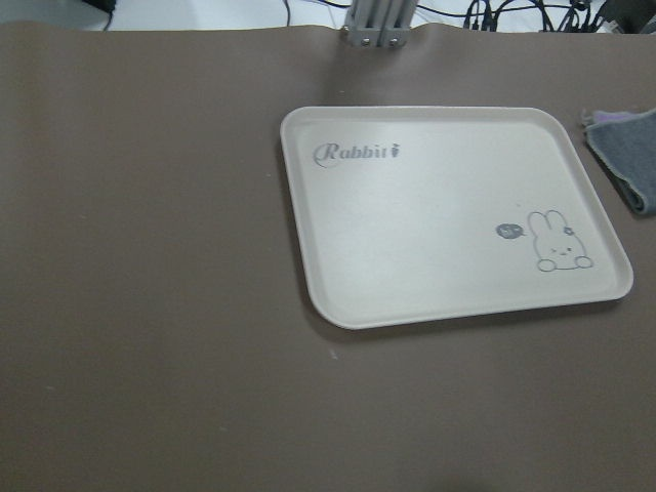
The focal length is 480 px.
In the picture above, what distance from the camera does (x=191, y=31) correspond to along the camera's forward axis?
49.4 cm

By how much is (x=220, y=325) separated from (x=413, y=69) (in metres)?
0.353

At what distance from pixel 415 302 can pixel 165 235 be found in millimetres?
213

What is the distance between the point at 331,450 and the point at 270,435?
0.045 metres

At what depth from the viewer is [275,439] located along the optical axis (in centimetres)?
33.4

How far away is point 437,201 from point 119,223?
0.921 feet

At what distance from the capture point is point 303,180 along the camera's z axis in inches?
17.04

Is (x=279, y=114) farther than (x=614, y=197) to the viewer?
No

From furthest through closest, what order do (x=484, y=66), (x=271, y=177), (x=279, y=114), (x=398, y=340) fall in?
(x=484, y=66) > (x=279, y=114) > (x=271, y=177) > (x=398, y=340)

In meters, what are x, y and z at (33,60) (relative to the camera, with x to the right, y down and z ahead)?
(-0.274, -0.174, 0.440)

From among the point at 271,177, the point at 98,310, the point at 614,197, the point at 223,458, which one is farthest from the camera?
the point at 614,197

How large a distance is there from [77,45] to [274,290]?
31.2 centimetres

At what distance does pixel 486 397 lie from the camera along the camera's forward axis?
1.231 ft

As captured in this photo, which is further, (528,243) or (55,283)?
(528,243)

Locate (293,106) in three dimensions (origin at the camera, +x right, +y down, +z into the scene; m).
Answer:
(-0.035, -0.142, 0.473)

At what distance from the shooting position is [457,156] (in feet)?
1.578

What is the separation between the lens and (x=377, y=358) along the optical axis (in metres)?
0.373

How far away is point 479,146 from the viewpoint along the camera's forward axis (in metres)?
0.493

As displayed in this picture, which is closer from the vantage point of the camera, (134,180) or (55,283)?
(55,283)

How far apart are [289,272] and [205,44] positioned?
26.5 cm

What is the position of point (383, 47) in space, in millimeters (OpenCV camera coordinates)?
(62, -225, 532)

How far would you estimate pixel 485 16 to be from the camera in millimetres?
689

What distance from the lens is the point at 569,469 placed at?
0.361m
